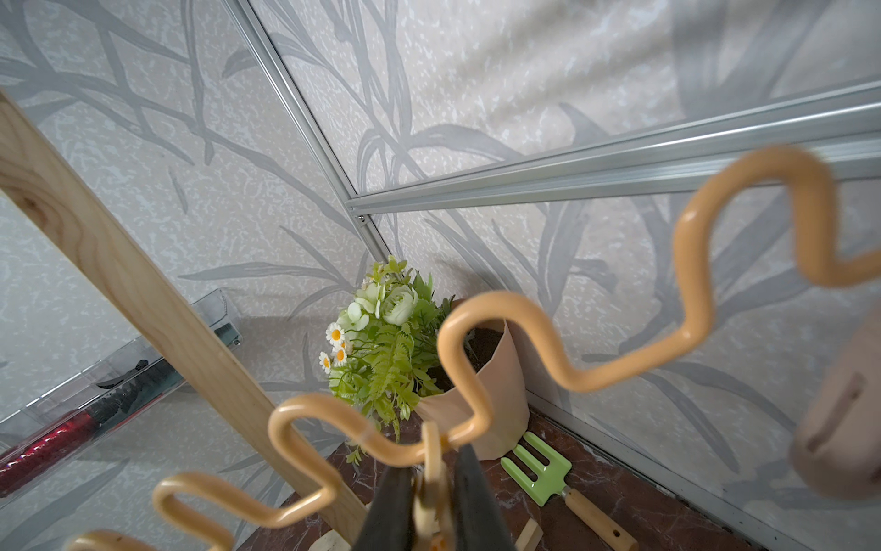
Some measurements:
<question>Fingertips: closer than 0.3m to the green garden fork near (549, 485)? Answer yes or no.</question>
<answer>No</answer>
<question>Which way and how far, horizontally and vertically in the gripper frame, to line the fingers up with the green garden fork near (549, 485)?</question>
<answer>0.161m to the right, 0.341m down</answer>
